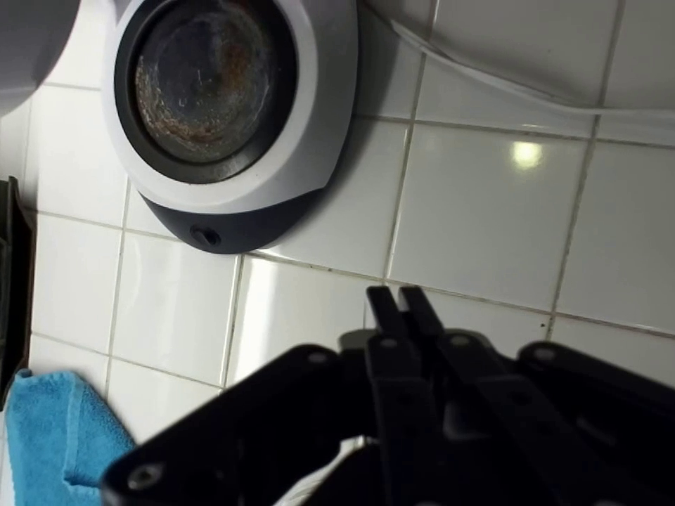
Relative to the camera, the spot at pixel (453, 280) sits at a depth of 35.9 centimetres.
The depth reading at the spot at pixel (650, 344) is 33.0 centimetres.
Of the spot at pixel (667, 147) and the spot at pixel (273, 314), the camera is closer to the spot at pixel (667, 147).
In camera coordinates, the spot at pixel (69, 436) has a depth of 43.5 centimetres.
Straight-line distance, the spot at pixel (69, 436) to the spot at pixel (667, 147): 49.8 centimetres.
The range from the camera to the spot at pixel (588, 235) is 33.7 centimetres.
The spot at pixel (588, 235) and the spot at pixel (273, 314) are 22.3 centimetres apart.
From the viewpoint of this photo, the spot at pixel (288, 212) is 35.7 centimetres away.
